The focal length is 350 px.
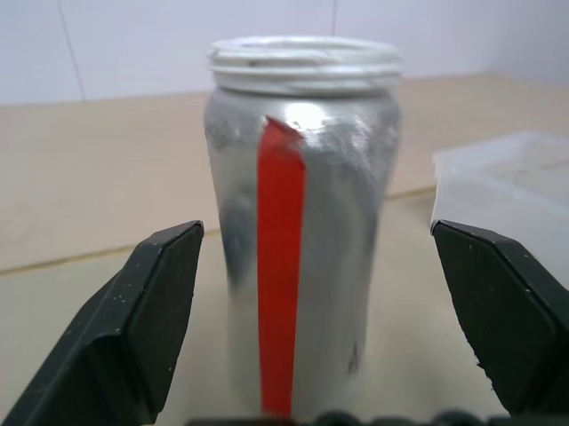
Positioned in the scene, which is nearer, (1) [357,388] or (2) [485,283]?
(2) [485,283]

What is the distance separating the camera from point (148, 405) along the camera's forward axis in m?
0.07

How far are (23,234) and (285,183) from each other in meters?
0.21

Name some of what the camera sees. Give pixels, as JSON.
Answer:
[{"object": "jar", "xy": [302, 223]}]

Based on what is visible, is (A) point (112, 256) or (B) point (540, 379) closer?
(B) point (540, 379)

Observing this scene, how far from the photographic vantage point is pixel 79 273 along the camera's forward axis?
0.565 ft

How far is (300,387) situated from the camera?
3.94 inches

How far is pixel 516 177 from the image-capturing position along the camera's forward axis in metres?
0.27

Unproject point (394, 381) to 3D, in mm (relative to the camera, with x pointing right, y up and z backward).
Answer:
(37, -56, -117)

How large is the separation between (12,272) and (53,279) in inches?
0.91

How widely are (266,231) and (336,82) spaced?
0.03m

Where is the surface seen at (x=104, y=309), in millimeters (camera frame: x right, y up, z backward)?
(-32, -17, -61)

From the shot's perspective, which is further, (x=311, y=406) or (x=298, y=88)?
(x=311, y=406)

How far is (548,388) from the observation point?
0.06 m

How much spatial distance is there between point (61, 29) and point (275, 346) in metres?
0.51

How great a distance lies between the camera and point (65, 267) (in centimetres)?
17.7

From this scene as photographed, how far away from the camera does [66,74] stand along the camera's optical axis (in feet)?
1.45

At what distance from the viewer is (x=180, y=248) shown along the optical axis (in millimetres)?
81
